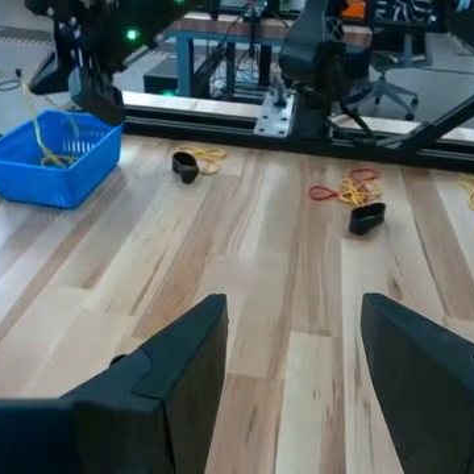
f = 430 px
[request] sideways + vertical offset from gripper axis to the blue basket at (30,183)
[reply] left by 258mm / down by 42mm
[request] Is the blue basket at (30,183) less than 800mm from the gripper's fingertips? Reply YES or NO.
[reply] YES
